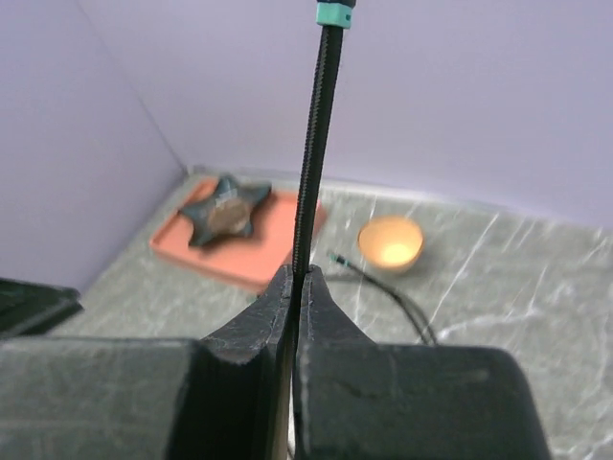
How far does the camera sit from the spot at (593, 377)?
19.6 inches.
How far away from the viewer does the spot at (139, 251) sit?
34.5 inches.
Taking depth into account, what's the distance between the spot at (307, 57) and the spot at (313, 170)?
23.0 inches.
